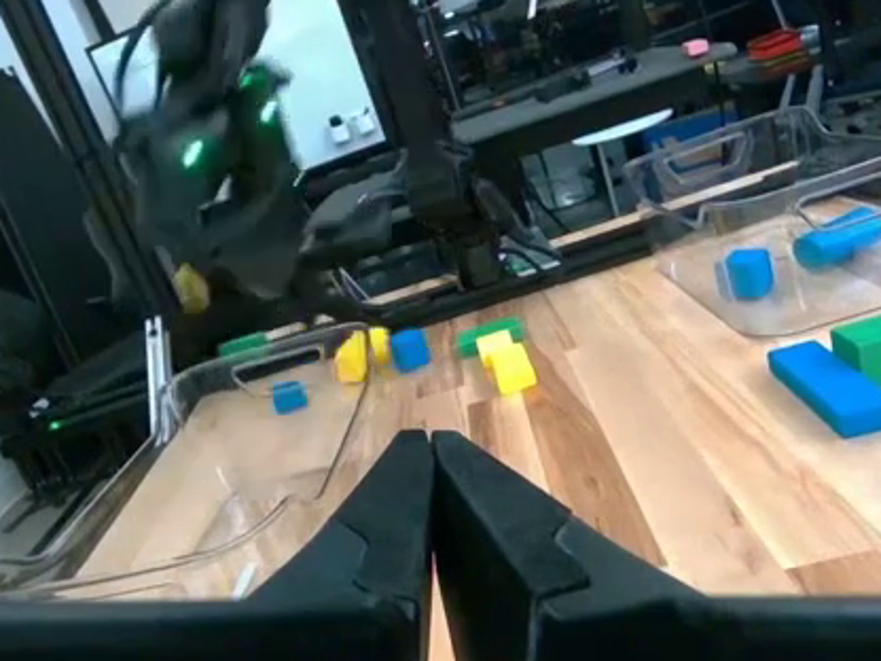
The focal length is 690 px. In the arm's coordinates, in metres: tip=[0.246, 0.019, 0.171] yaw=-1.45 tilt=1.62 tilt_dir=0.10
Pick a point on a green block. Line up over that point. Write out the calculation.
Green block: pixel (873, 342)
Spot straight below the gripper: below the picture
Gap right in the picture ≈ 0.235 m
Gap up in the picture ≈ 0.269 m
Picture right, in the arm's axes = (cos(yaw), sin(yaw)) = (cos(-1.45), sin(-1.45)) = (0.121, -0.993)
Picture up, in the arm's axes = (-sin(yaw), cos(yaw)) = (0.993, 0.121)
Move = gap right × picture right + gap up × picture up = 0.235 × (0.121, -0.993) + 0.269 × (0.993, 0.121) = (0.296, -0.201) m
Goal = tip + move = (0.246, 0.019) + (0.296, -0.201) = (0.542, -0.182) m
Length of the move = √(0.296² + (-0.201)²) = 0.358 m
Already lined up (within 0.02 m)? 0.358 ≥ 0.02, so no
